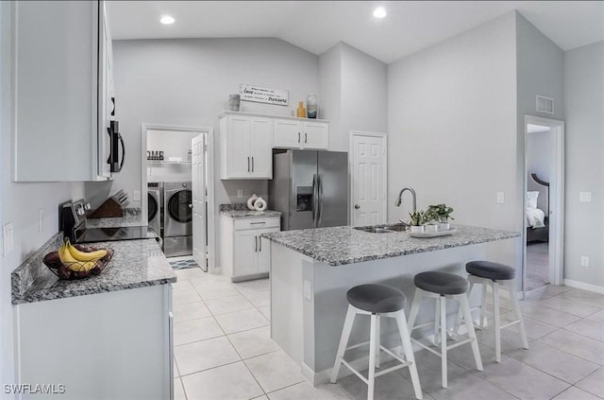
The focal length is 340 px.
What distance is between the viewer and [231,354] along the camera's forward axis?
241 centimetres

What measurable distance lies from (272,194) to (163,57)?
2.13 metres

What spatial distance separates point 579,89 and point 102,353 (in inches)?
195

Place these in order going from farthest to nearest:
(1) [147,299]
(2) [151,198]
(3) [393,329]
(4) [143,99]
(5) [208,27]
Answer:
1. (2) [151,198]
2. (4) [143,99]
3. (3) [393,329]
4. (5) [208,27]
5. (1) [147,299]

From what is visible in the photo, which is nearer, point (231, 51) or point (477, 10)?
point (477, 10)

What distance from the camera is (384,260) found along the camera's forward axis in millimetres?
2293

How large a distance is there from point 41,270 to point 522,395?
258 cm

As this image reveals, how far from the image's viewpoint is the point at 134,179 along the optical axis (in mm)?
4102

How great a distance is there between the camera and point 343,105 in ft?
15.4

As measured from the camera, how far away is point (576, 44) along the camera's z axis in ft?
12.3

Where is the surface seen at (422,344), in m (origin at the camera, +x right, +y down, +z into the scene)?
(0.81, 0.97, 2.30)

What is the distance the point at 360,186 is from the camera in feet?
16.1

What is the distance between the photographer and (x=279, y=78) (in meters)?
4.86

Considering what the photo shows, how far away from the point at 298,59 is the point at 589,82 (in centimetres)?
350

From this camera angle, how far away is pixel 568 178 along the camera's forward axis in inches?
154

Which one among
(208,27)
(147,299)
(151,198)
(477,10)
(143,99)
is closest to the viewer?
(147,299)

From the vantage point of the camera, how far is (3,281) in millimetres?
1215

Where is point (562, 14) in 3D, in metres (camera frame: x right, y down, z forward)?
(2.51, -1.78, 3.29)

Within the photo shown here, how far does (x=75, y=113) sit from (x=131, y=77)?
3030 millimetres

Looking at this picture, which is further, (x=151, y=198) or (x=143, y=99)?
(x=151, y=198)

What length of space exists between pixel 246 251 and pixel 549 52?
4.05 m

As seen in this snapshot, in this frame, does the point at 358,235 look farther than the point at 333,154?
No

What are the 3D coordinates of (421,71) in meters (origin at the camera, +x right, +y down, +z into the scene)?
(1.55, -1.67, 4.46)
